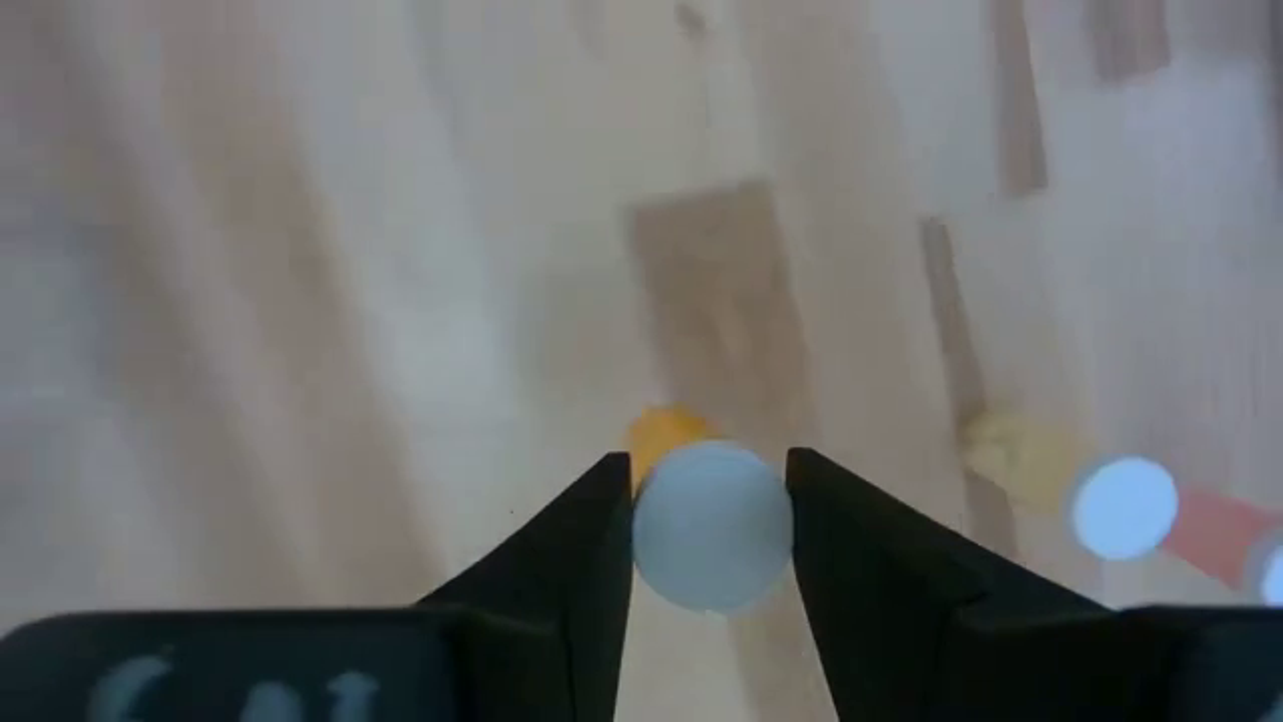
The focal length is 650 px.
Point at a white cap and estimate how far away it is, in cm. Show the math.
Location: (714, 504)
Opposite edges: (713, 442), (713, 610)
Size in the image = 610 - 442 = 168 px
Physical size ≈ 2.7 cm
Depth = focal length · physical size / size in the image = 650 · 2.7 / 168 = 10.4 cm
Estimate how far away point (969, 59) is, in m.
0.198
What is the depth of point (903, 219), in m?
0.205
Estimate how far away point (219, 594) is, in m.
0.215
